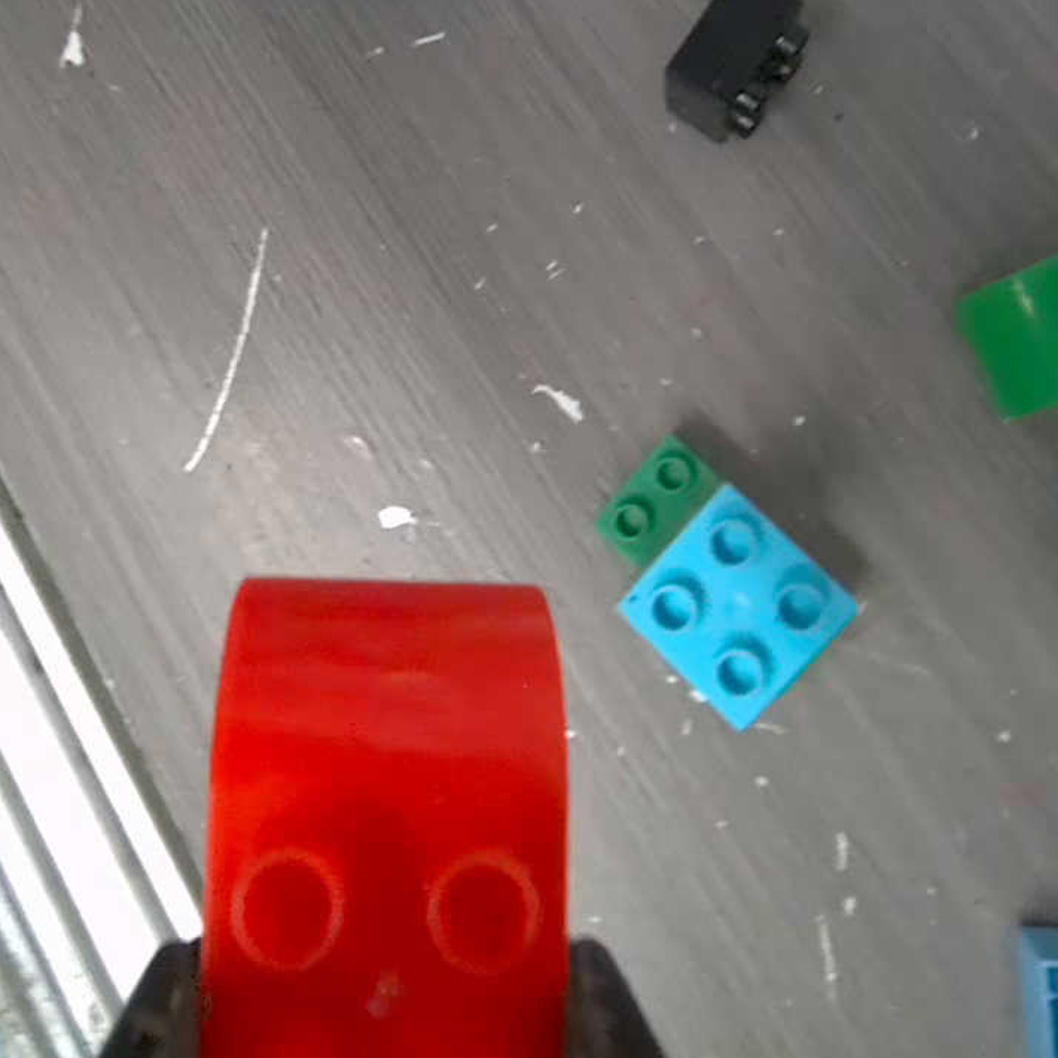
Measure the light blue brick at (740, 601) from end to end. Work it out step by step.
True size ≈ 3.2 cm
Edge pixels: (676, 670), (794, 545)
Apparent size = √((794 - 676)² + (670 - 545)²) = 172 px
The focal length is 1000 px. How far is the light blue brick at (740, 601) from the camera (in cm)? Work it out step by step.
Depth = focal length · true size / apparent size = 1000 · 3.2 / 172 = 18.6 cm
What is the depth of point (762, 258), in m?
0.281
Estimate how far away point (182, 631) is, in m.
0.334
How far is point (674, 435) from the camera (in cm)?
28.7
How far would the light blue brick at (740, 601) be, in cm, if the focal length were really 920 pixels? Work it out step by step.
Depth = focal length · true size / apparent size = 920 · 3.2 / 172 = 17.1 cm
